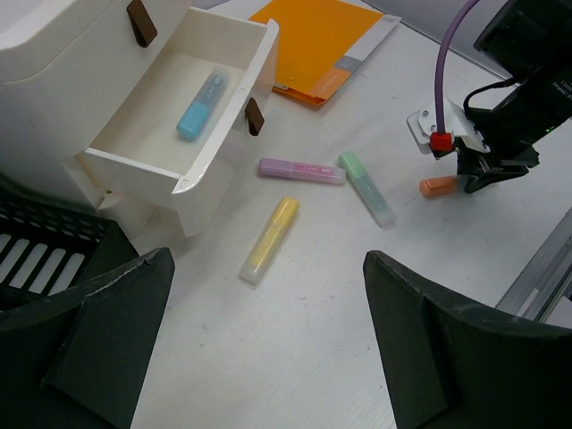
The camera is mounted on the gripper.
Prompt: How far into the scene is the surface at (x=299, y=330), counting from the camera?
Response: 377 millimeters

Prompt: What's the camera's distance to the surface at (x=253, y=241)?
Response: 428 millimeters

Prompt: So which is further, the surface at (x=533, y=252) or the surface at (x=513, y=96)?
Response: the surface at (x=533, y=252)

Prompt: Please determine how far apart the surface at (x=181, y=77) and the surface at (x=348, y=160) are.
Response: 243 millimeters

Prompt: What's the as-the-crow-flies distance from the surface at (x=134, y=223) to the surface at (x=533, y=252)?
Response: 487 millimeters

